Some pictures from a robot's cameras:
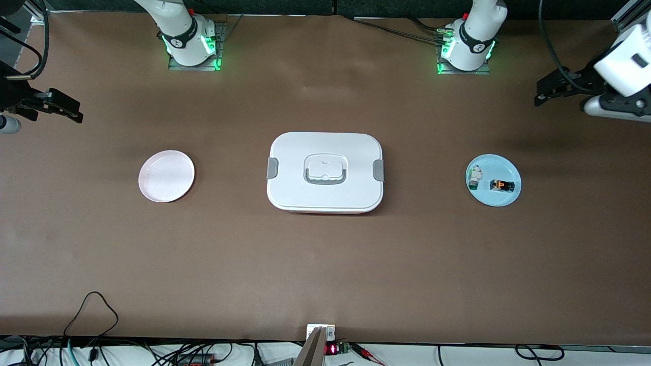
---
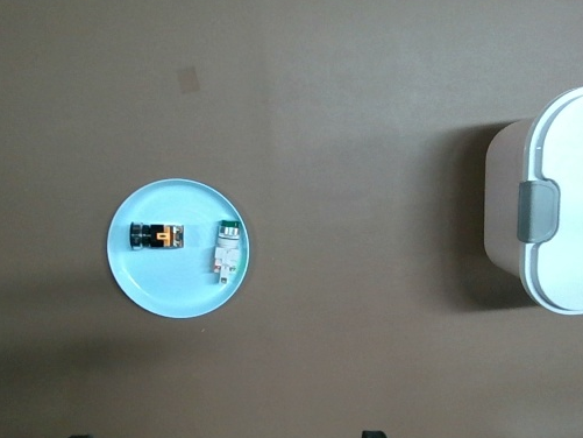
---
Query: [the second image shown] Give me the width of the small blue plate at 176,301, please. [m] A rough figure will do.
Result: Around 0.19 m, I'd say.
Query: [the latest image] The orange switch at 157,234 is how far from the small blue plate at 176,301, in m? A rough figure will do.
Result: Roughly 0.10 m.
